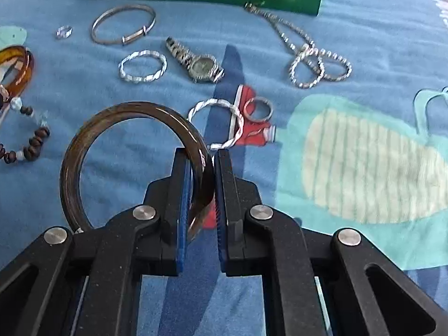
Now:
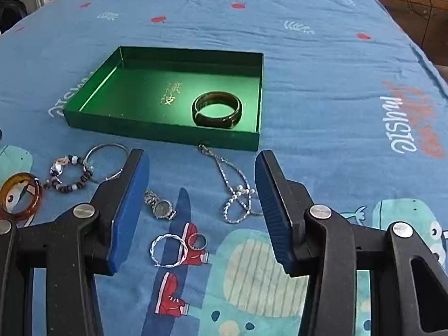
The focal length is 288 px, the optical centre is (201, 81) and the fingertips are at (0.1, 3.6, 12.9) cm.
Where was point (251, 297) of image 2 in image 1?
[344, 193]
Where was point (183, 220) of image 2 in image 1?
[234, 82]
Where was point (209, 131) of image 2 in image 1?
out of view
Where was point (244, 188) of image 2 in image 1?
[312, 48]
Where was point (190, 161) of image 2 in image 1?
[236, 19]
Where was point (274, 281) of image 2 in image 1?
[371, 170]
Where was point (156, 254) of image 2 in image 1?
[196, 128]
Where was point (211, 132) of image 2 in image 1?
out of view
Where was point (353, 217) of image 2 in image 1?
[441, 97]
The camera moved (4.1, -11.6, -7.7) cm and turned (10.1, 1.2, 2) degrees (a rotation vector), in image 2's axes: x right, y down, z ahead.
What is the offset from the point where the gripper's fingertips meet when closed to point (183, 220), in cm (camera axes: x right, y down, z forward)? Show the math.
Same point in image 1: (234, 82)
Lens distortion: too large to triangulate
Depth ≈ 29.3 cm
Right of the camera ≈ -2.1 cm
Down from the camera ≈ 15.4 cm
From the fingertips = (right, down, depth) - fingertips = (-2.1, 15.4, 29.3) - (0.1, 3.6, 12.9) = (-2.2, 11.8, 16.4) cm
Would closing now pinch that exact spot? no
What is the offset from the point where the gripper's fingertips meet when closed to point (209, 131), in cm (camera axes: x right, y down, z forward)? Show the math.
Same point in image 1: out of view, so can't triangulate
Depth ≈ 36.6 cm
Right of the camera = (x - centre x) * depth / focal length = (209 - 201) * 36.6 / 288 = 1.0 cm
Down from the camera = (y - centre y) * depth / focal length = (131 - 81) * 36.6 / 288 = 6.4 cm
From the fingertips = (right, down, depth) - fingertips = (1.0, 6.4, 36.6) - (0.1, 3.6, 12.9) = (0.9, 2.8, 23.7) cm
Would closing now pinch that exact spot? no
